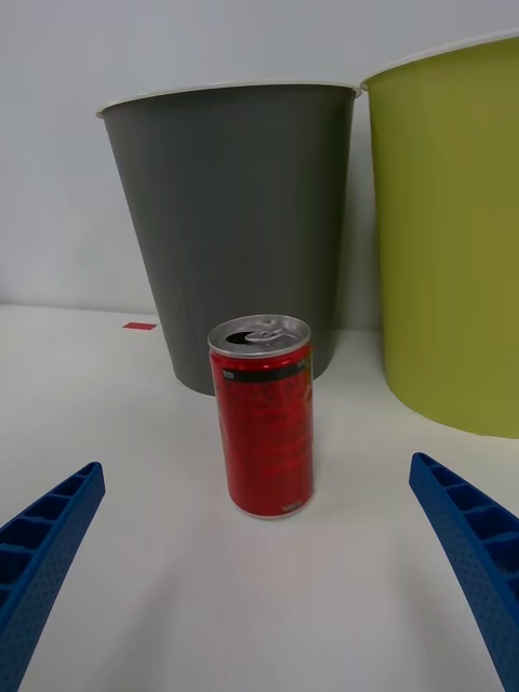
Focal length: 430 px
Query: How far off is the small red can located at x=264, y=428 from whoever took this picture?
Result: 0.209 m
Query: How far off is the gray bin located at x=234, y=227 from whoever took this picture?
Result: 0.292 m
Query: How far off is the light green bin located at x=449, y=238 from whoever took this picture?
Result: 0.250 m
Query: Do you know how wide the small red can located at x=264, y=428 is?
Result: 0.048 m
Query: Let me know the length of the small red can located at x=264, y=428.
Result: 0.113 m
